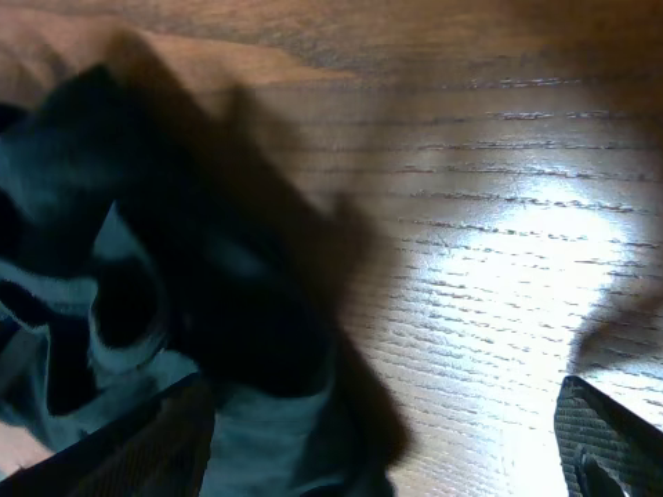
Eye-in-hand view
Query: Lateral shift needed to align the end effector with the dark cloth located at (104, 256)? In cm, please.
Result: left by 7.2 cm
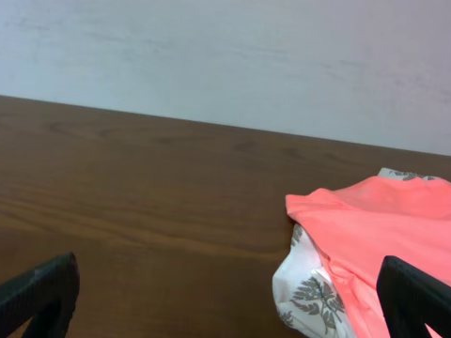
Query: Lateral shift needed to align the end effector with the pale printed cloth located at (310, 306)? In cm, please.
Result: right by 7.0 cm
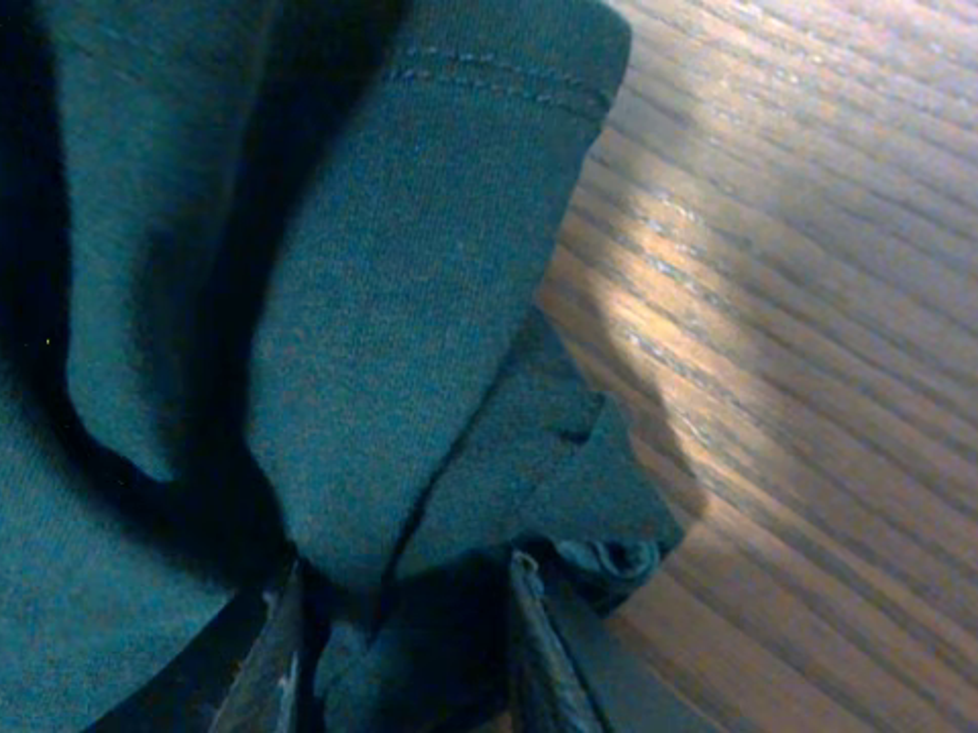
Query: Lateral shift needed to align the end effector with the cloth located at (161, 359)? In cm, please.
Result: left by 3.7 cm
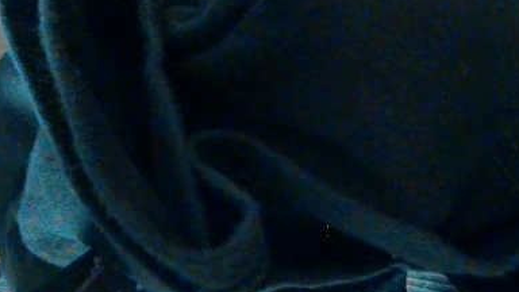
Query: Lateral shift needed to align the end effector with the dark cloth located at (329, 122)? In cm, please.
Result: right by 1.1 cm
